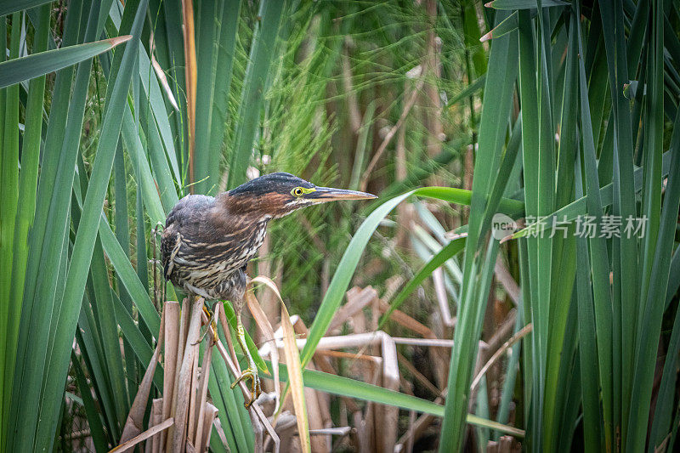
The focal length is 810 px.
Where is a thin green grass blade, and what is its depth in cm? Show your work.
Pixel: (598, 257)
Edge pixels: (578, 12), (609, 447)
Size in the image = √((609 - 578)² + (447 - 12)²) = 436 px
Real size ≈ 31.5 cm
Depth = focal length × real size / size in the image = 810 × 31.5 / 436 = 58.5 cm
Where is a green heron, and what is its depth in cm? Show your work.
Pixel: (232, 239)
Edge pixels: (188, 293), (288, 174)
Size in the image = √((288 - 188)² + (293 - 174)²) = 155 px
Real size ≈ 11.1 cm
Depth = focal length × real size / size in the image = 810 × 11.1 / 155 = 58.0 cm
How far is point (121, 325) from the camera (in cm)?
59.1
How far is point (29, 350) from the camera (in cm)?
54.7
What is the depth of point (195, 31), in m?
0.607
